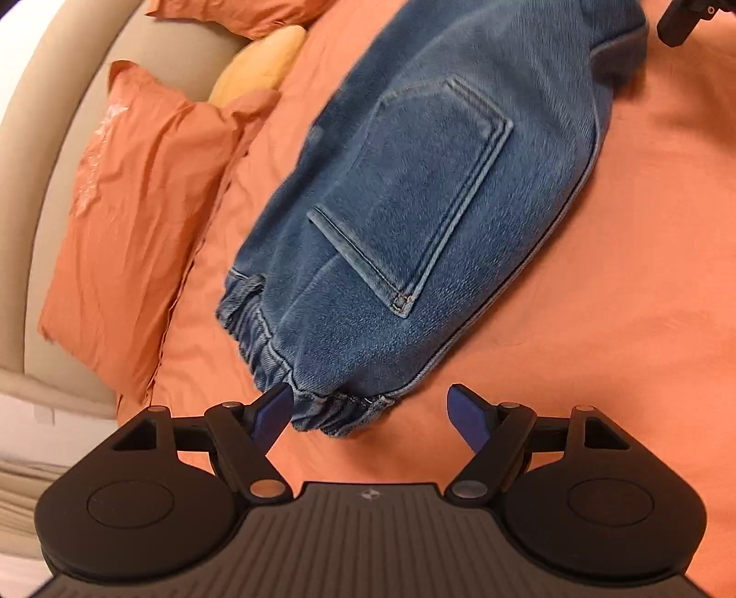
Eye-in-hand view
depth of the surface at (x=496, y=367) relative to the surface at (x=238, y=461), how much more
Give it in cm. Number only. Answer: 8.7
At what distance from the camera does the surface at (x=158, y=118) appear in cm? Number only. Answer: 43.3
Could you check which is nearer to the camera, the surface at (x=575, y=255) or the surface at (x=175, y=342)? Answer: surface at (x=575, y=255)
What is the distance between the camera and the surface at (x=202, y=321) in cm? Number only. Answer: 43.0
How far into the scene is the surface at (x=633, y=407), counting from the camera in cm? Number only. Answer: 10.4
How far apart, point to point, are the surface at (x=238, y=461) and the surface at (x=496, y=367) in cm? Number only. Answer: 12.7
